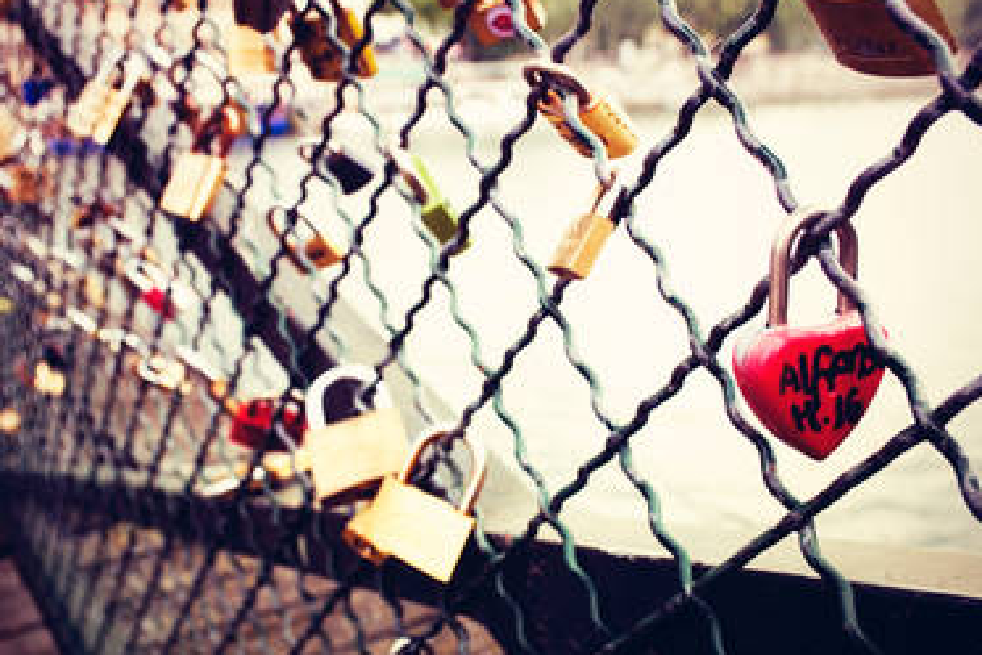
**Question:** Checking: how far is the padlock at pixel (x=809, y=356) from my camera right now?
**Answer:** About 28.7 cm.

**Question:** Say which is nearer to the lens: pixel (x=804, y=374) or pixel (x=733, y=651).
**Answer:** Pixel (x=804, y=374).

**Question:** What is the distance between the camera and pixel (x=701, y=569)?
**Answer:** About 37.4 cm.

